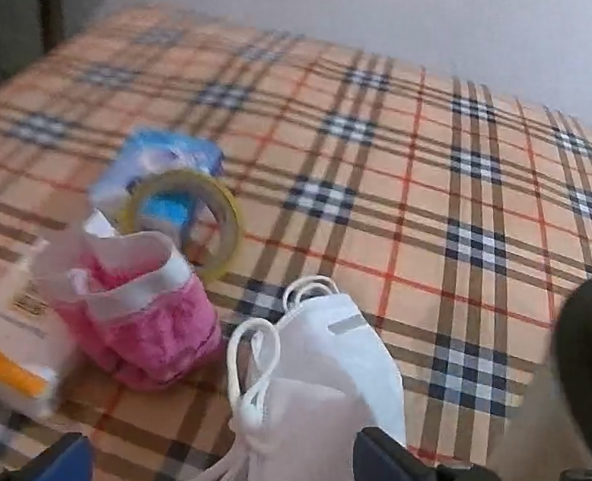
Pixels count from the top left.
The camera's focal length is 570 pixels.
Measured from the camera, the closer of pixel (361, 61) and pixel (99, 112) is pixel (99, 112).
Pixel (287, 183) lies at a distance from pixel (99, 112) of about 14.9 cm.
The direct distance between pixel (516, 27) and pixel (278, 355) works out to 85.3 cm.
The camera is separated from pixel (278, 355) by 18.9 cm.
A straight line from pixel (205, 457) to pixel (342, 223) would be 15.9 cm long.
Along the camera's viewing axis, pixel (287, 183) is 33.7 cm out.
